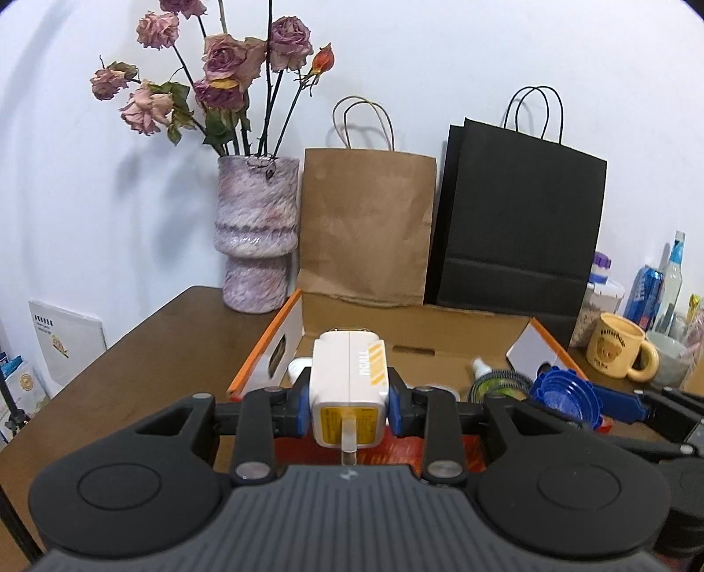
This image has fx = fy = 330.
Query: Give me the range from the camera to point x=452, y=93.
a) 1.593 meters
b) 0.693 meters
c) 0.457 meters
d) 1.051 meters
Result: c)
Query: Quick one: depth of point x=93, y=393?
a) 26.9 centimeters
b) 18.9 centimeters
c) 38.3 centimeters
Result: a)
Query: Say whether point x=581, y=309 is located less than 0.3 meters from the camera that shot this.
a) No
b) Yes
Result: a)
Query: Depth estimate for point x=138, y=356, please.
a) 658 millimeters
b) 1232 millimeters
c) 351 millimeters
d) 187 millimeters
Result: c)
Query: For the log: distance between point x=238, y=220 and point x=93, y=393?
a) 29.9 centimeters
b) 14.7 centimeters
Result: a)
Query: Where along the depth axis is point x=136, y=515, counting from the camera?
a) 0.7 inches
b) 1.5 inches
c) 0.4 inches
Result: b)
